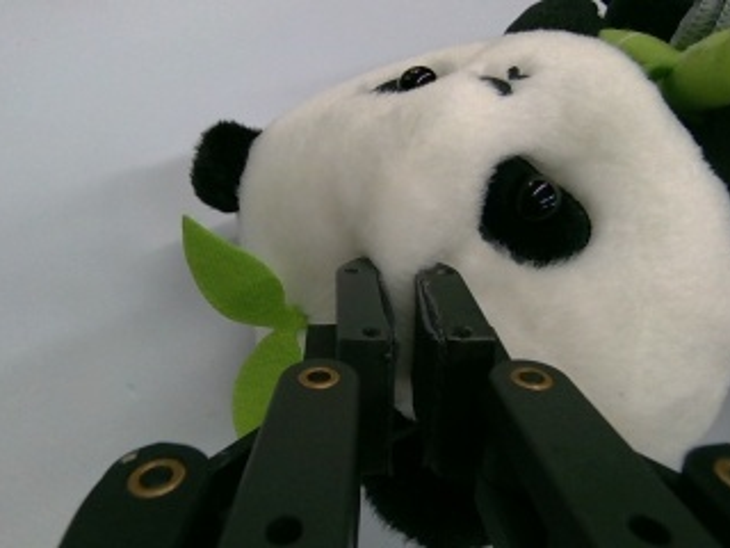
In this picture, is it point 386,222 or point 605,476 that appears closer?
point 605,476

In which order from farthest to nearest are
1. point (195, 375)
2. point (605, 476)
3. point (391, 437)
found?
point (195, 375), point (391, 437), point (605, 476)

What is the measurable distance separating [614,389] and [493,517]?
39mm

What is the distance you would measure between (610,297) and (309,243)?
0.074 metres

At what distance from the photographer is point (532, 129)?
115 millimetres

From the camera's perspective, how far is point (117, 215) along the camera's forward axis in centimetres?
17.0

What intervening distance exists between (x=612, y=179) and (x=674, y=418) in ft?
0.169

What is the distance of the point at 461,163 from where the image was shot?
0.115 m

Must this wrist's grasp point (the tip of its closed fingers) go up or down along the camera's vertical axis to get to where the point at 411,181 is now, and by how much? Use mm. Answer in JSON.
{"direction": "up", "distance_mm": 29}

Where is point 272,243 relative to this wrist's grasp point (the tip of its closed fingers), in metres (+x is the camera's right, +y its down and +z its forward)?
(-0.034, -0.017, 0.032)

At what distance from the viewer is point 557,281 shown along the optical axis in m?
0.098

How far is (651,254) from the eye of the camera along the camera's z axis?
0.113 metres

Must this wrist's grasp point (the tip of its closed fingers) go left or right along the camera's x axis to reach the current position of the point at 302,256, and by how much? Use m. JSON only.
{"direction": "left", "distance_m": 0.024}

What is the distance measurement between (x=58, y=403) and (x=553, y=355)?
0.420ft

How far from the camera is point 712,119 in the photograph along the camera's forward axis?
5.08 inches

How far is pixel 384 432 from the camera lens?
81 mm

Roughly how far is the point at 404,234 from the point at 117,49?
7.24 inches

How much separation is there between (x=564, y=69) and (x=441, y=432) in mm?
90

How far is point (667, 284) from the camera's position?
0.368 feet

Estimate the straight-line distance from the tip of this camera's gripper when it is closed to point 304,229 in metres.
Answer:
0.036

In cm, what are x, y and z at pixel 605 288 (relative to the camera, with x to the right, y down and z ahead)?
(5.3, 0.3, 11.1)

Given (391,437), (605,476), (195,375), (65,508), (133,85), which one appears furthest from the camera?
(133,85)

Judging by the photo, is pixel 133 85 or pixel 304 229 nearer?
pixel 304 229

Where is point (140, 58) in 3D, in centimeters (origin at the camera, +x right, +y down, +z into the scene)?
(-9.9, -9.5, 21.3)

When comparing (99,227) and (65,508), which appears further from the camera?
(99,227)

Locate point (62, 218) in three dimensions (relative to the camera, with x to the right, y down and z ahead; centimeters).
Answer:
(-10.1, -1.9, 16.1)

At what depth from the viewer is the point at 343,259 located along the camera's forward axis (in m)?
0.121
